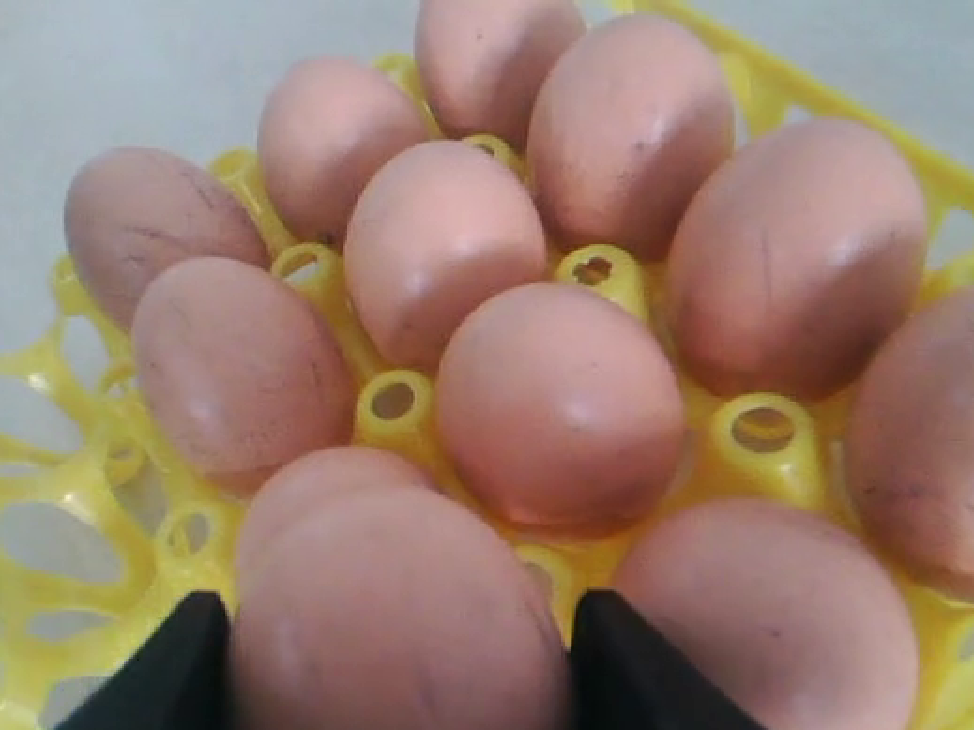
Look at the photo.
Q1. What move in the plane at right angles to the fingers makes the tool tip face the brown egg seen at (798, 248) head-on?
A: 62 millimetres to the left, 45 millimetres up
B: 62 millimetres to the right, 45 millimetres up
C: 62 millimetres to the right, 45 millimetres down
D: 62 millimetres to the left, 45 millimetres down
A1. B

Q2. How far does the hand need to go straight ahead to be even with the yellow tray seen at (777, 451)?
A: 28 millimetres
B: 7 millimetres
C: 14 millimetres
D: 3 millimetres
A2. A

Q3. left/right + up/down from the gripper's centerline to the yellow tray seen at (777, 451)
A: 57 millimetres to the right, 17 millimetres up
B: 57 millimetres to the left, 17 millimetres up
A3. A

Q4. Please estimate how far the brown egg seen at (798, 248) lies ahead of the gripper tips along its pointing axis.
A: 24 millimetres
B: 13 millimetres
C: 75 millimetres
D: 42 millimetres
A4. D

